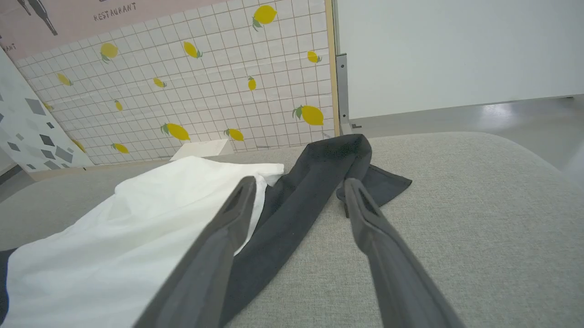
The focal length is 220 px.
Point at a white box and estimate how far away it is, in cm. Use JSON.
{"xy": [202, 149], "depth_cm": 92.7}
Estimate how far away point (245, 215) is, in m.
0.088
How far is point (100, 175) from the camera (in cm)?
45.6
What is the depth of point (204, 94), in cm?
84.9
